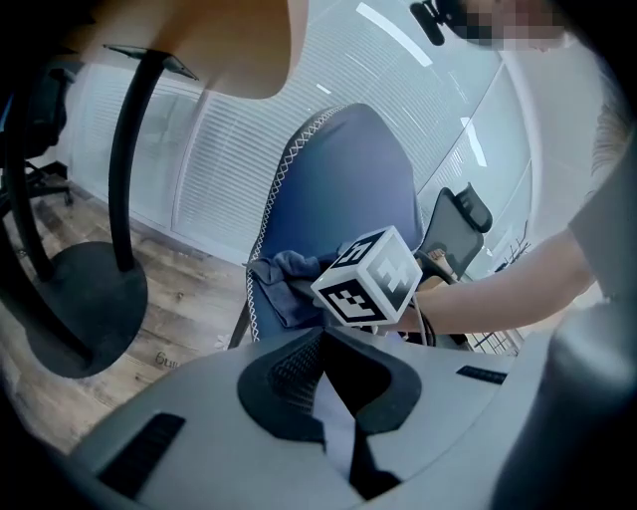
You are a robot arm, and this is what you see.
farther one between the surface at x=230, y=161 and the surface at x=283, y=360 - The surface at x=230, y=161.
distance between the surface at x=283, y=360 and the surface at x=396, y=178 - 40.0 centimeters.
the surface at x=189, y=289 to the surface at x=230, y=161 straight line - 55.4 centimeters.
the surface at x=396, y=178 depth estimate - 31.6 centimeters.
the surface at x=224, y=281 range from camera - 63.5 centimeters.
camera range to the surface at x=363, y=271 - 10.8 centimeters.
